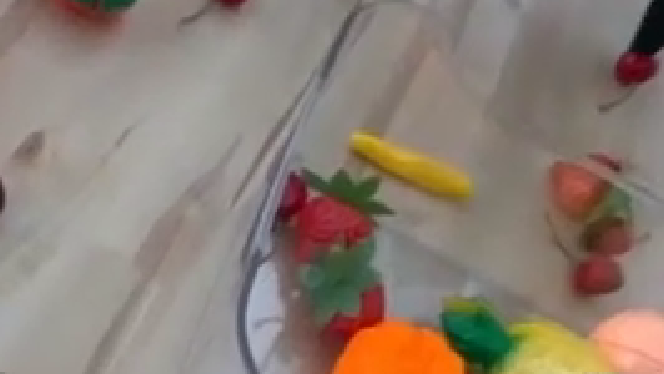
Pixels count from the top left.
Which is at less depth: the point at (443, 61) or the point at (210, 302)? the point at (210, 302)
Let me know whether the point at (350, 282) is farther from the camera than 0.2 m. yep
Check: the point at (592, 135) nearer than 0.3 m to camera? nope
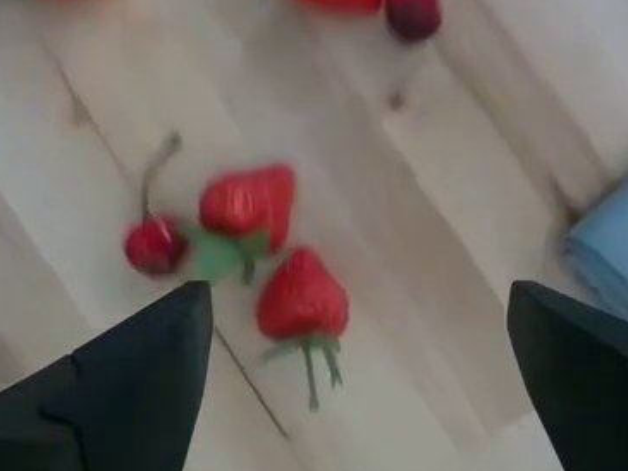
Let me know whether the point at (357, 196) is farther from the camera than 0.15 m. yep
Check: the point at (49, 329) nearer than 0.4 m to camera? yep
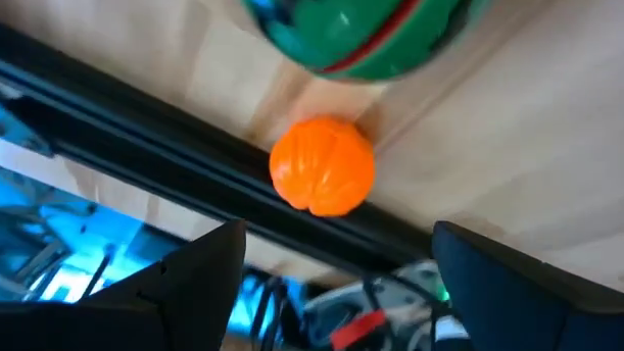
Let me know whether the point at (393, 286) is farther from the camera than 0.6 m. nope
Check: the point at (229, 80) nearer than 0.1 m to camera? nope
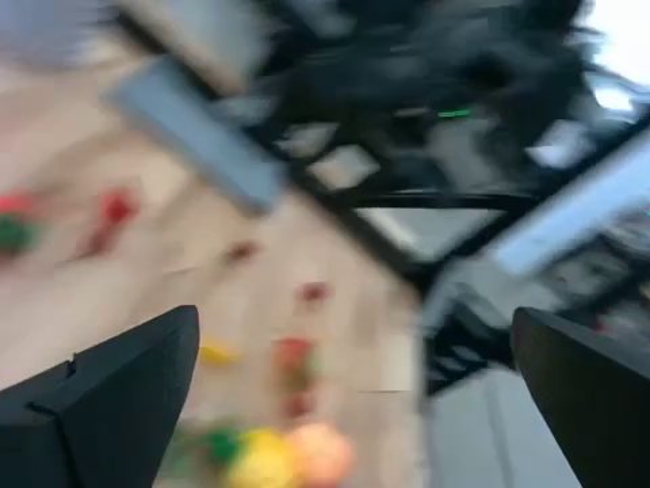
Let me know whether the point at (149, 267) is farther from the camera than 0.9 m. nope
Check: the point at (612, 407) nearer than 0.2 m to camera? yep
